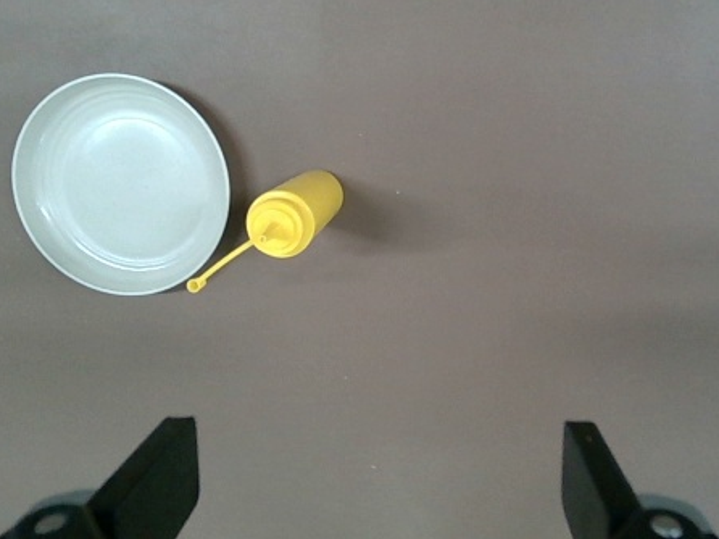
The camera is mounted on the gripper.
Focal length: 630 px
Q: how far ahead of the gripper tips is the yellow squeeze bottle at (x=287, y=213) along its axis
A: 10.3 in
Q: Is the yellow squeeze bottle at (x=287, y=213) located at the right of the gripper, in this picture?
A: nope
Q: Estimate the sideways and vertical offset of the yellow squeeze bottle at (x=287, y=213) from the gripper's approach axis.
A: 3.1 in to the left, 1.0 in up
